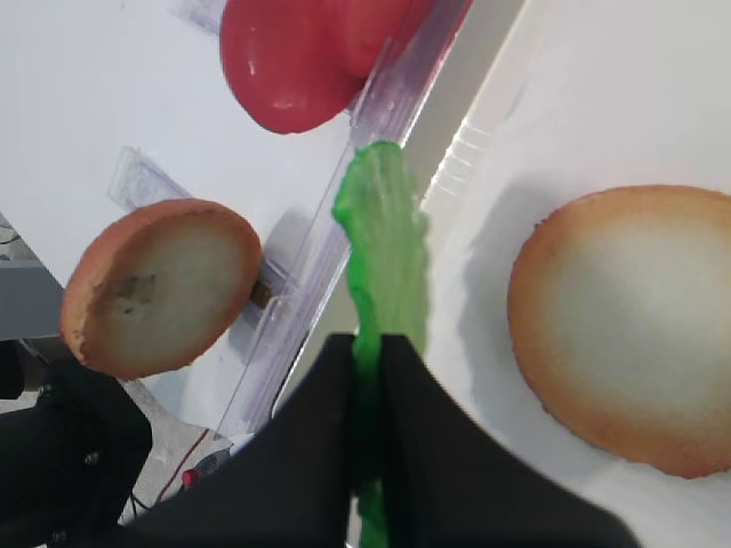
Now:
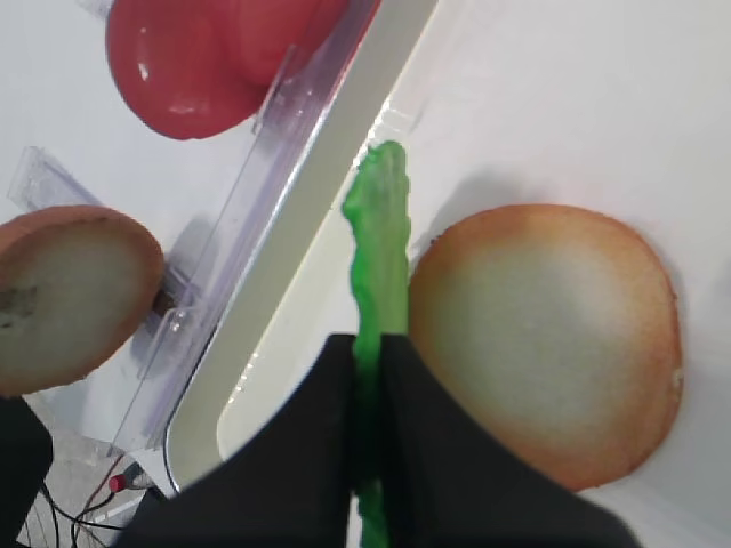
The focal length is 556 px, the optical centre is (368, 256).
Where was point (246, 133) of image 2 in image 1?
[341, 126]
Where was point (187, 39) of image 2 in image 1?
[293, 35]
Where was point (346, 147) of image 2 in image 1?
[441, 137]
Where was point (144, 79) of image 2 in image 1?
[252, 76]
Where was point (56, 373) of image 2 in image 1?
[167, 359]
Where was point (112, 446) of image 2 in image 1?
[212, 431]
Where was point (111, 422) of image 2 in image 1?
[211, 409]
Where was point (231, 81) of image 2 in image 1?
[330, 75]
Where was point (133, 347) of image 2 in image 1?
[230, 337]
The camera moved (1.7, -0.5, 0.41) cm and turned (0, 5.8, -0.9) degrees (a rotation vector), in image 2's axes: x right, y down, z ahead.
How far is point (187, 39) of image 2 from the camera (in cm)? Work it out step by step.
Same point in image 1: (293, 35)
Lens distortion: small
With the camera's turn undone = (293, 35) rotated by (0, -5.8, 0.9) degrees = (238, 29)
Parallax in x = 238 - 187 = 51 px
Pixels from centre = 238 - 368 = -130 px
Depth = (focal length * move right - pixels from centre * move ahead) / parallax = (556 * 1.7 - (-130) * 0.41) / 51 = (945.2 - (-53.3)) / 51 = 998.5 / 51 = 19.6 cm
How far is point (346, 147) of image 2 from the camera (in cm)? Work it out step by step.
Same point in image 1: (441, 137)
Lens distortion: small
With the camera's turn undone = (441, 137) rotated by (0, -5.8, 0.9) degrees = (386, 139)
Parallax in x = 386 - 346 = 40 px
Pixels from centre = 386 - 368 = 18 px
Depth = (focal length * move right - pixels from centre * move ahead) / parallax = (556 * 1.7 - 18 * 0.41) / 40 = (945.2 - 7.38) / 40 = 937.82 / 40 = 23.4 cm
